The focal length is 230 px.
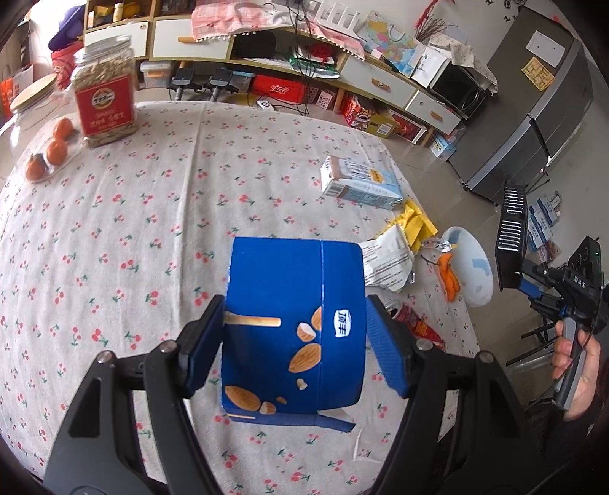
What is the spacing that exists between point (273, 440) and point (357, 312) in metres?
0.149

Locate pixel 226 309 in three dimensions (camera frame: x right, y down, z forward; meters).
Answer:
(-0.033, 0.034, 0.106)

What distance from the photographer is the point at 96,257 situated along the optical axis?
0.168 meters

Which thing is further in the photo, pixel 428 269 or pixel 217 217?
pixel 428 269

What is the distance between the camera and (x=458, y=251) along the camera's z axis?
0.478 meters

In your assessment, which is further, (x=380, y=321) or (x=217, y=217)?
(x=217, y=217)

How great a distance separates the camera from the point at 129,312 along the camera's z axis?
0.523 feet

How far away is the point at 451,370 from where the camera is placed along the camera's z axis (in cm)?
6.1

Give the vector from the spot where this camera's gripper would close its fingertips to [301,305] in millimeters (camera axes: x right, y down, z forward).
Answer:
(4, -3, -22)

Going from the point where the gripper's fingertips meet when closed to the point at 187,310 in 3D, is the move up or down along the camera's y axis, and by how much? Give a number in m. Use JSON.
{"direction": "down", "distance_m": 0.027}

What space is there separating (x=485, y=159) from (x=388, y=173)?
4.988 feet

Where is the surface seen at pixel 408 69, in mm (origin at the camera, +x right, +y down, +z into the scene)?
(686, -1028, 1013)

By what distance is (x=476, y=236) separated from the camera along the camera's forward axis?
1095 mm

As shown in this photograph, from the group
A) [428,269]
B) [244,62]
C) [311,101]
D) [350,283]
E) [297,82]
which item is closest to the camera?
[350,283]

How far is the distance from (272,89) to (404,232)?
1.085 m

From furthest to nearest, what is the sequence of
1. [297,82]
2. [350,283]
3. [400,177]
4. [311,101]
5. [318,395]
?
[311,101], [297,82], [400,177], [350,283], [318,395]

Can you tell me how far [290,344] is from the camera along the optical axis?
10.1 centimetres

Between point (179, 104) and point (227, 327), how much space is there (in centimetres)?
38.5

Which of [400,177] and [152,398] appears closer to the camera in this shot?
[152,398]

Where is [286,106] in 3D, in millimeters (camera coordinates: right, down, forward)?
(-44, -670, 1049)

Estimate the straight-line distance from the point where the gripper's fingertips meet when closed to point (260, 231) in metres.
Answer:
0.135

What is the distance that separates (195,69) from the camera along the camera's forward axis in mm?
825

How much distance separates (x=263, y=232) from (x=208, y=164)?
0.119 meters

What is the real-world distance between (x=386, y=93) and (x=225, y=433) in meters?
1.442

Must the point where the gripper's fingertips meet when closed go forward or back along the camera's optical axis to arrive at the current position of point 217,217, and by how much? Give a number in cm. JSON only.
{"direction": "forward", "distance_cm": 11.2}

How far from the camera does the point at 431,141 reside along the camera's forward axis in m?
1.486

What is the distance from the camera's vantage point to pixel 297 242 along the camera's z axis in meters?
0.122
